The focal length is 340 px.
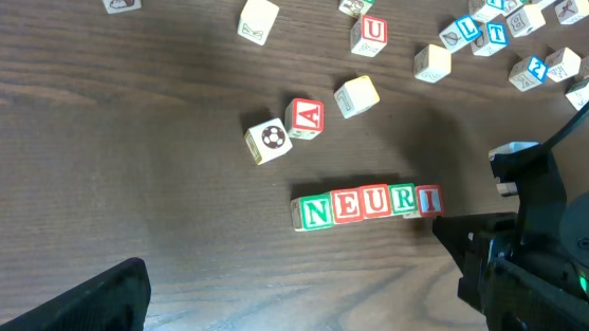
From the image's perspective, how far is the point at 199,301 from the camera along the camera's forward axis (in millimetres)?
291

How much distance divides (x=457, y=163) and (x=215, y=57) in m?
0.293

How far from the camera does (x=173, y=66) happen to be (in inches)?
12.71

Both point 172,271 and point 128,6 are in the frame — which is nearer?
point 172,271

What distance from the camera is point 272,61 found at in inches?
13.85

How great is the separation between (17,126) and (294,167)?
0.228 meters

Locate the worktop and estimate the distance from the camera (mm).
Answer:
[131, 178], 295 mm

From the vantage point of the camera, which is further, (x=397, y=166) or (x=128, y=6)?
(x=397, y=166)

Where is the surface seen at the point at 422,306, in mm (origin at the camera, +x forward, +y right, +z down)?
(346, 131, 144)

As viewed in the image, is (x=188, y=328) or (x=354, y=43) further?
(x=354, y=43)

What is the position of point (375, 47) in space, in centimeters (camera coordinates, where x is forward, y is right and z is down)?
(36.6, 8.9, -12.9)

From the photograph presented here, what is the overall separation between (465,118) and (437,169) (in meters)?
0.083

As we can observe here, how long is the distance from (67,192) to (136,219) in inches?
2.20

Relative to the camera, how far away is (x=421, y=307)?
1.132ft

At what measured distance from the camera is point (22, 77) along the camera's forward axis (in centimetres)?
28.7

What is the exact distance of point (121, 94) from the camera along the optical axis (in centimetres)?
30.5

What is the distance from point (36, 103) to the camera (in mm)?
286

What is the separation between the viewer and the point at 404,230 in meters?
0.357
